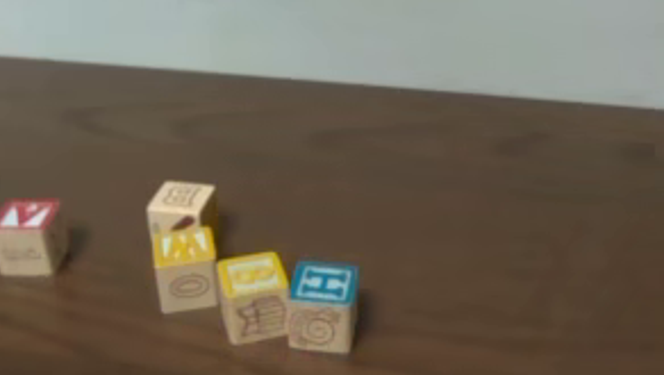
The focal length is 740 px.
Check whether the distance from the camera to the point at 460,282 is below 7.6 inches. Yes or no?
No
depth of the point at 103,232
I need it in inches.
17.1 inches
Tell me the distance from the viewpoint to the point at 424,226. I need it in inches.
17.1 inches
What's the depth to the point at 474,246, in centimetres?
41.7 centimetres
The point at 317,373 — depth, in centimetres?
33.5 centimetres
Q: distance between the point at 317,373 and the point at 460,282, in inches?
3.9 inches
